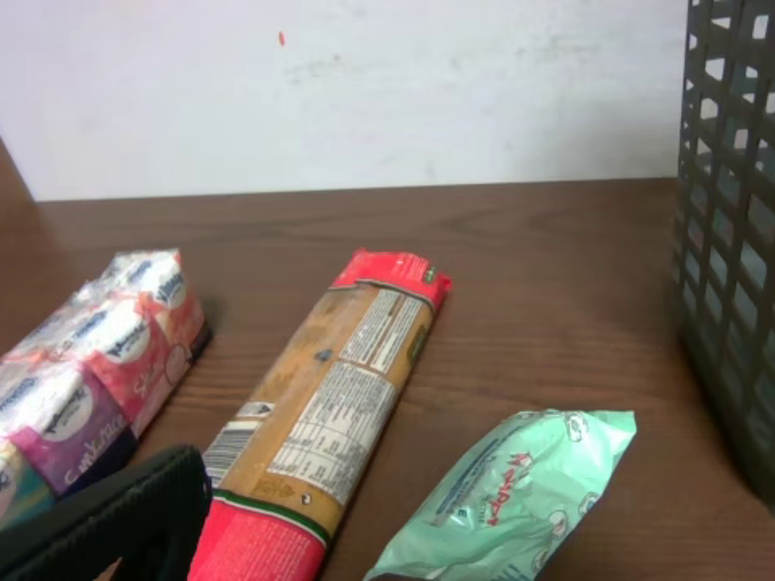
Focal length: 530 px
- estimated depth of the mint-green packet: 23 cm
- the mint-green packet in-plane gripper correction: right 3 cm and down 10 cm
